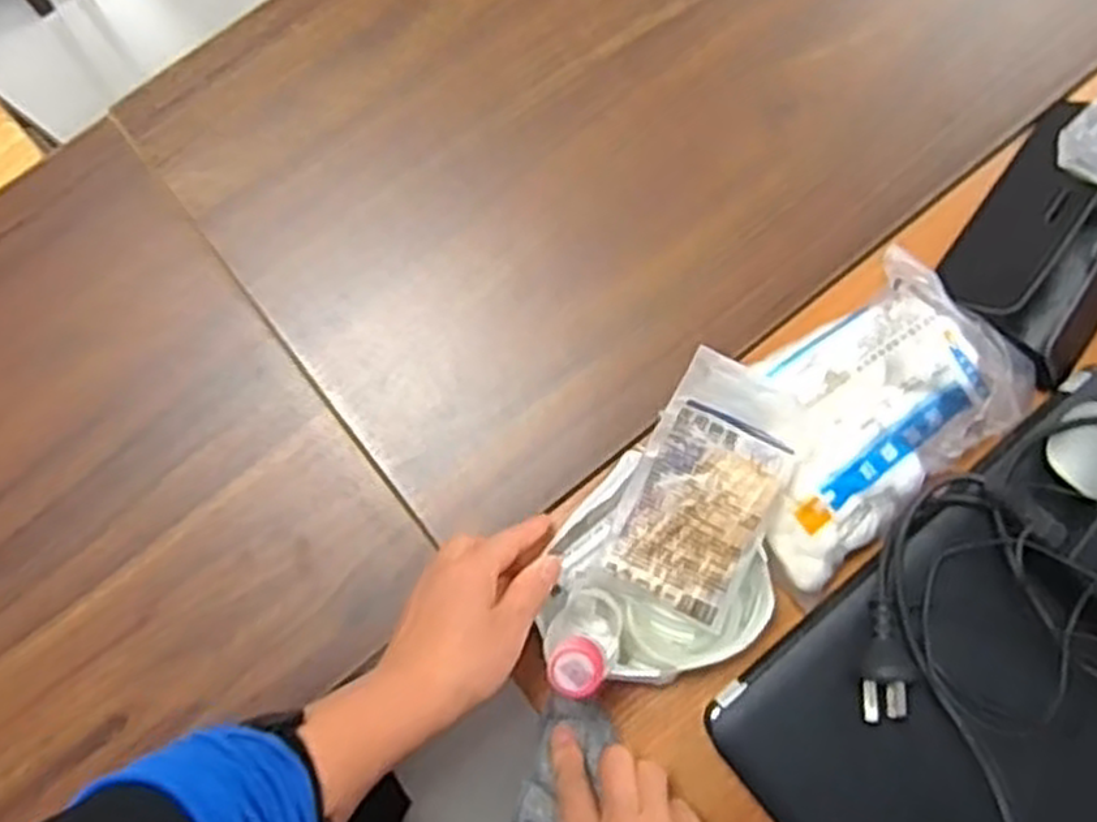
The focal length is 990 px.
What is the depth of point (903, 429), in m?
0.578
